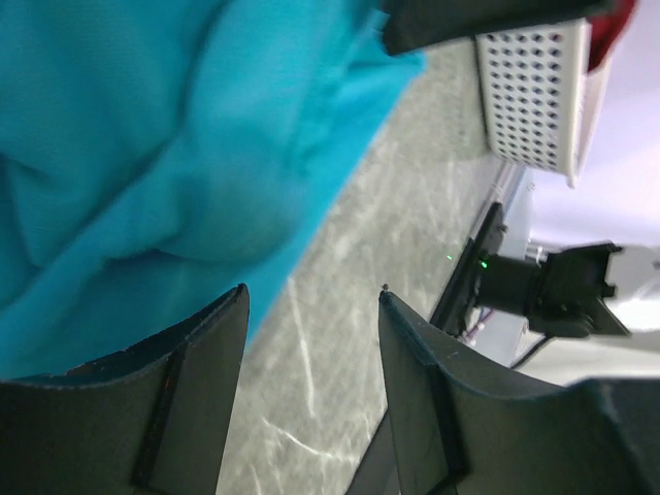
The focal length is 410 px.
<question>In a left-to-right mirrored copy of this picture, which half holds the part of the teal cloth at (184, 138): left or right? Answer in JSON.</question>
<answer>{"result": "right"}</answer>
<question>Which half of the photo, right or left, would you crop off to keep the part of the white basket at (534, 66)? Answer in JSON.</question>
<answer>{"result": "left"}</answer>
